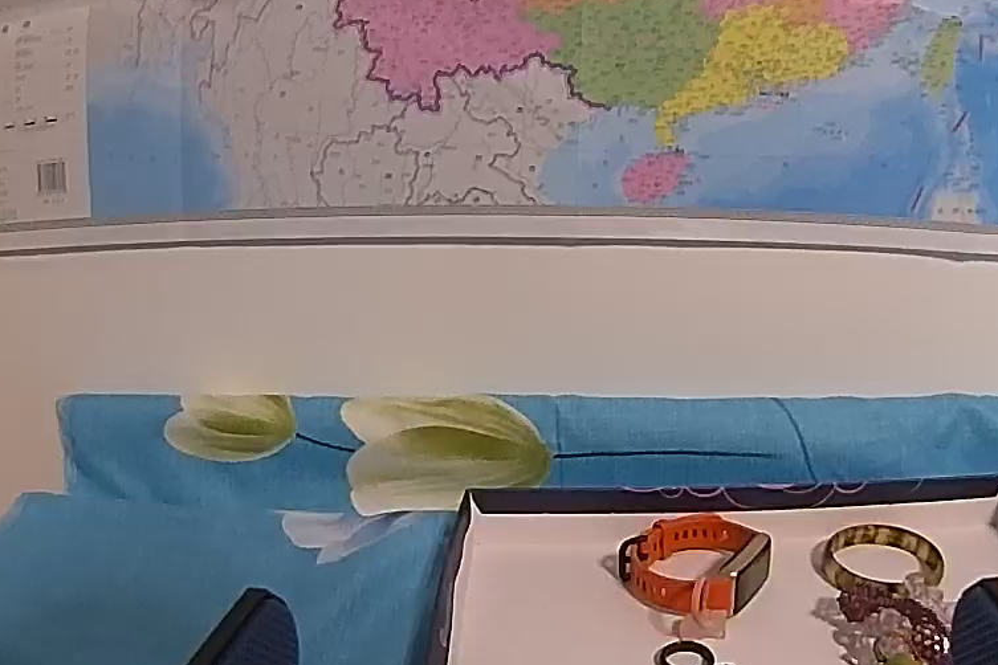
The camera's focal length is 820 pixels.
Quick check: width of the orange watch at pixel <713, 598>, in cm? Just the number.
6.7
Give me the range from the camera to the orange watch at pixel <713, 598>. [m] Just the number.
0.338
